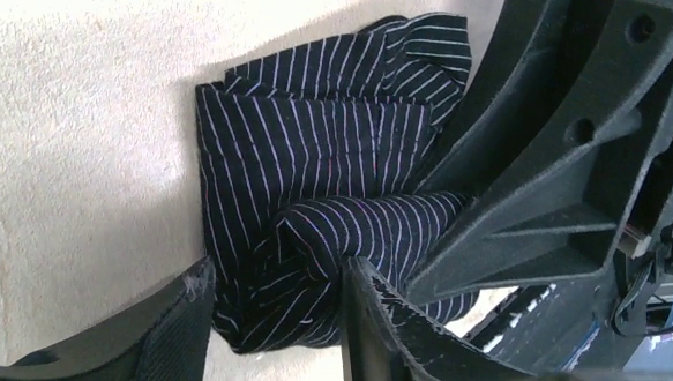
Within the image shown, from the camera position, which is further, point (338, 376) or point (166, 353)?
point (338, 376)

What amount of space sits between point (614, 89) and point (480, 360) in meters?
0.110

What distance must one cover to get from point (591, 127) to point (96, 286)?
0.156m

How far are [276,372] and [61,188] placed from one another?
0.102m

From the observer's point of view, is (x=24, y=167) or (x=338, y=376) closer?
(x=24, y=167)

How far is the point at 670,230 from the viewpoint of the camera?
1.345 feet

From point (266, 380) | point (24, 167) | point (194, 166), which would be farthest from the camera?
point (266, 380)

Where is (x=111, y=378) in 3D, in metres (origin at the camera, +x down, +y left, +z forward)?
(0.026, 0.032, 0.068)

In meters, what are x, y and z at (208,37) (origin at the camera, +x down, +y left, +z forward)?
(-0.047, 0.039, 0.149)

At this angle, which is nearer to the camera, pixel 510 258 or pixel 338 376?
pixel 510 258

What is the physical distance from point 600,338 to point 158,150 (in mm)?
358

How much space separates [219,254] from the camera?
0.514ft

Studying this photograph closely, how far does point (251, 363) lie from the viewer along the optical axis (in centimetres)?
17.5

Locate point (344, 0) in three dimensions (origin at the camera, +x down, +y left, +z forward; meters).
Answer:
(-0.070, -0.003, 0.183)

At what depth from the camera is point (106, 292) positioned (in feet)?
0.454

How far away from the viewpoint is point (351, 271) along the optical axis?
0.453ft

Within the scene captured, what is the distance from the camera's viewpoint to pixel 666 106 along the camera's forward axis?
0.499ft

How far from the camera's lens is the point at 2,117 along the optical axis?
0.381 ft

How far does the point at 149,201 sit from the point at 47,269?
0.106ft

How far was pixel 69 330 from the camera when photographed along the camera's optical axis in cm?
13.3

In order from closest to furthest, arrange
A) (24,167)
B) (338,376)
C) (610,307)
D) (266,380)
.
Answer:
(24,167), (266,380), (338,376), (610,307)

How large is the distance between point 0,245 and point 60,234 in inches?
0.55

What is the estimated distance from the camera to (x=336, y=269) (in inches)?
5.80
